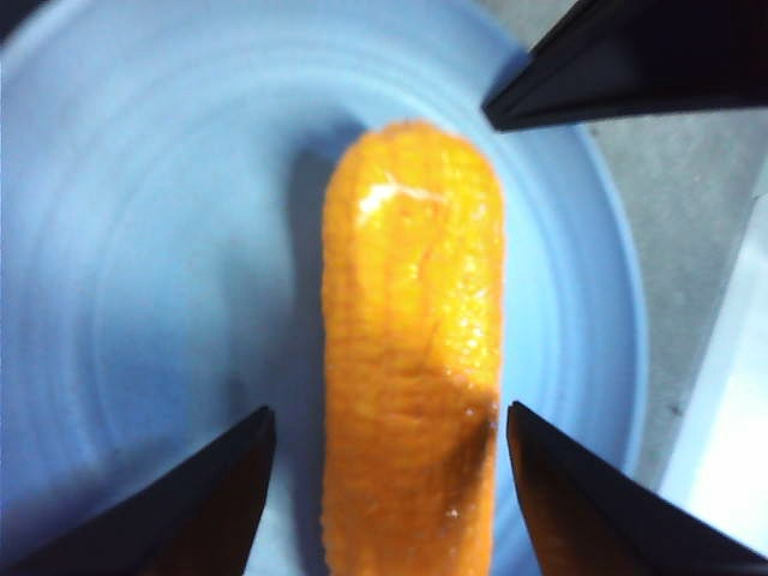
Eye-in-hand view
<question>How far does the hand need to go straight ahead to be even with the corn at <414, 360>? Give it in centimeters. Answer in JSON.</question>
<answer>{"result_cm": 0.7}</answer>
